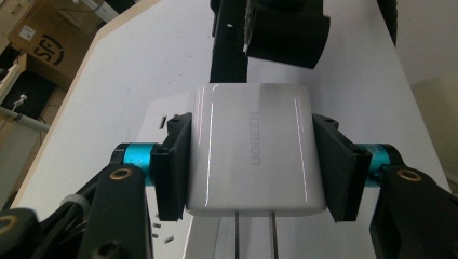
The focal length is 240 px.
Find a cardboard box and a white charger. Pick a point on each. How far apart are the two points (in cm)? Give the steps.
Cardboard box: pixel (44, 35), depth ≈ 202.2 cm
White charger: pixel (255, 176), depth ≈ 7.1 cm
Gap across the image ≈ 181.6 cm
Depth gap = 202.2 − 7.1 = 195.1 cm
Distance = √(gap across the image² + depth gap²) = √(181.6² + 195.1²) = 266.5 cm
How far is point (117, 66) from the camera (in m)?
0.399
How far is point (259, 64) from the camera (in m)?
0.222
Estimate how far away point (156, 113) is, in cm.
21.9
